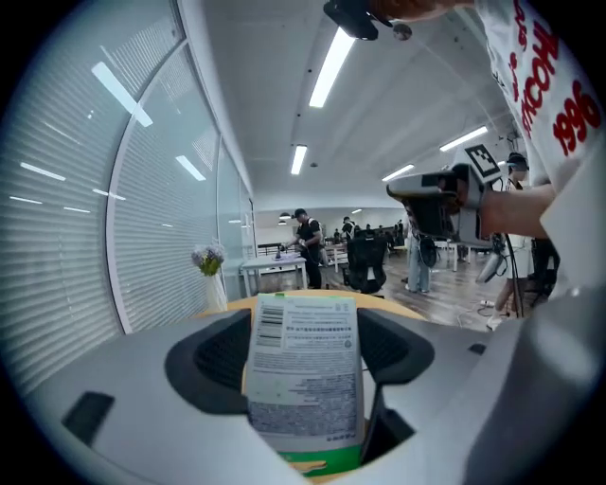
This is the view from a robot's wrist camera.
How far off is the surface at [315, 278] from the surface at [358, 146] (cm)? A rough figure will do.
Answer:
about 310 cm
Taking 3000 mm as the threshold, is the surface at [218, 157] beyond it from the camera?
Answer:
no
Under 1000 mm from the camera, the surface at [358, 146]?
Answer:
no
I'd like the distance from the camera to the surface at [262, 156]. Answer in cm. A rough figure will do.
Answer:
about 290 cm
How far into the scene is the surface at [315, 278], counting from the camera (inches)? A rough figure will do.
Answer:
about 94 in
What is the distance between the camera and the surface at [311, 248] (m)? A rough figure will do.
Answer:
about 2.34 m
